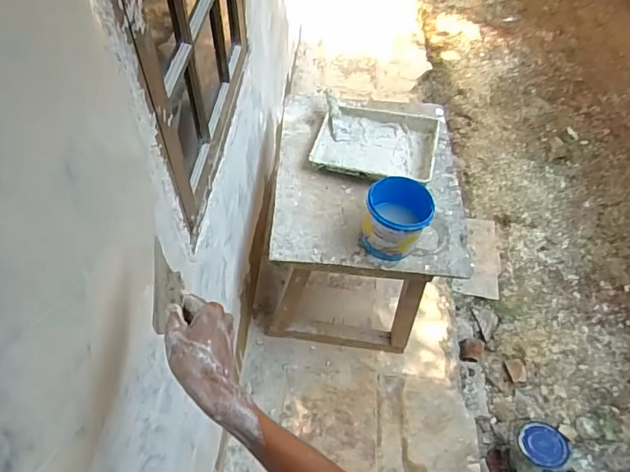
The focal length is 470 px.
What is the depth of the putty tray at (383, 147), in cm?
143.9
